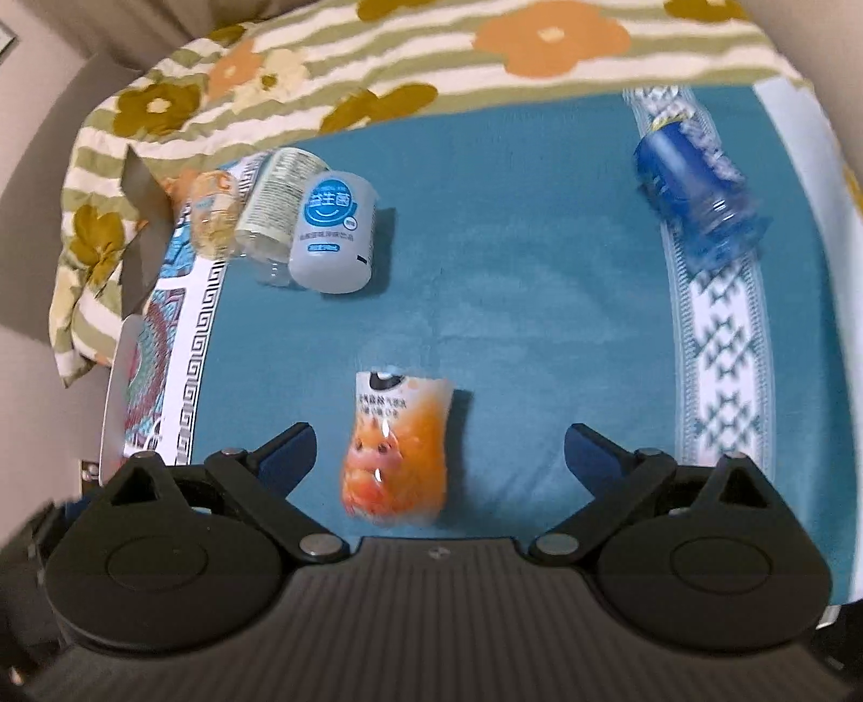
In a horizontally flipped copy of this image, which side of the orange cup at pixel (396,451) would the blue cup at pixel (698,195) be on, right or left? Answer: left
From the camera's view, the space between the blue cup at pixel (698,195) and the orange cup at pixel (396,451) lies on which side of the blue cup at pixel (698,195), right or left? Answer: left
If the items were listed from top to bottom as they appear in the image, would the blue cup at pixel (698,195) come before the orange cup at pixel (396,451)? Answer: yes
